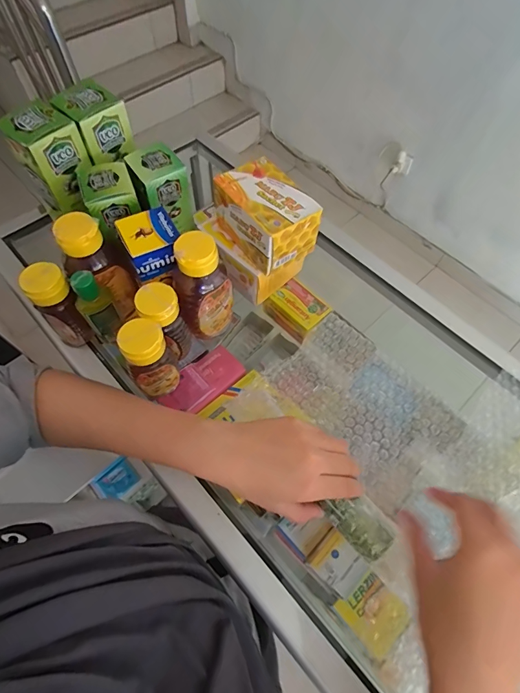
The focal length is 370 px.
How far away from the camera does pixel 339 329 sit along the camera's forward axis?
45.3cm

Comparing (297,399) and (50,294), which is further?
(297,399)

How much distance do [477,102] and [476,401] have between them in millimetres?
1377

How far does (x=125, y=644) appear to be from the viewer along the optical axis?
0.708ft

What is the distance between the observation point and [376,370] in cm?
42.9

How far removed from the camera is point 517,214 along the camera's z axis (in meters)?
1.404

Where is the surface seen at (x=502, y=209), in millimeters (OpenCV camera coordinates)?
(930, -524, 1429)

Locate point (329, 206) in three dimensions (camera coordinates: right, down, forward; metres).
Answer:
(0.375, -0.756, 2.013)

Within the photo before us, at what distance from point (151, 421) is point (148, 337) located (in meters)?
0.074

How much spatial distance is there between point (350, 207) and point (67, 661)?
6.716 feet

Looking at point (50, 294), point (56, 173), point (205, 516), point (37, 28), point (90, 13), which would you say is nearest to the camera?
point (50, 294)

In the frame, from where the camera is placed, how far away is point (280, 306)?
2.190 feet

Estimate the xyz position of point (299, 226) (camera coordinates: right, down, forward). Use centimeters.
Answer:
(4.1, -12.2, 38.0)

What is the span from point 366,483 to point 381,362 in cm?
14.0

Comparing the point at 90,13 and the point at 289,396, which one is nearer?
the point at 289,396

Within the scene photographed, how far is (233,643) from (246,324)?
70.2 cm

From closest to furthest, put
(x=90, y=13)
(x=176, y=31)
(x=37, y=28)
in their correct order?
(x=37, y=28) < (x=90, y=13) < (x=176, y=31)

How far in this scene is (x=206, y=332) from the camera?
16.91 inches

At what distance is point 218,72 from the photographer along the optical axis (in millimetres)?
1955

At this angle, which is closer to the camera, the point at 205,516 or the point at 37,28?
the point at 205,516

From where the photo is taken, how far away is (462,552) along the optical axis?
0.803ft

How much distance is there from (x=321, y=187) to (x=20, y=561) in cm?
211.1

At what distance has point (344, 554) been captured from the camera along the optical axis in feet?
1.473
